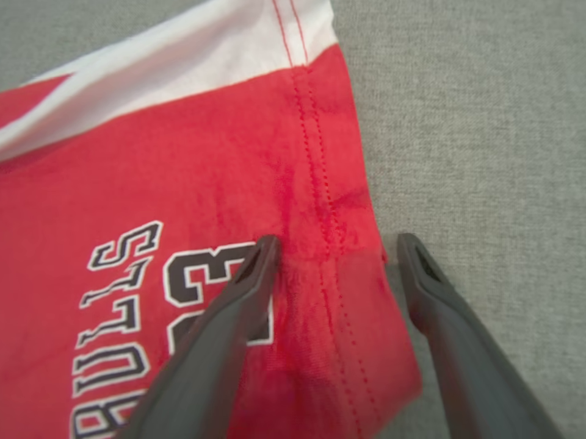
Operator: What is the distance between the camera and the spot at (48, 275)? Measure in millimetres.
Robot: Maybe 113 millimetres.
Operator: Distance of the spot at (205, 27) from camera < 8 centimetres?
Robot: no
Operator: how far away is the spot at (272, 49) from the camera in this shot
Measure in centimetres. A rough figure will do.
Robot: Around 11 centimetres.
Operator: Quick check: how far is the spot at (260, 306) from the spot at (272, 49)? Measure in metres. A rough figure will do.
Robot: Around 0.09 metres, point to point.
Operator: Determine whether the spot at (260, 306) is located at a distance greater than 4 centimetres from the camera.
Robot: yes
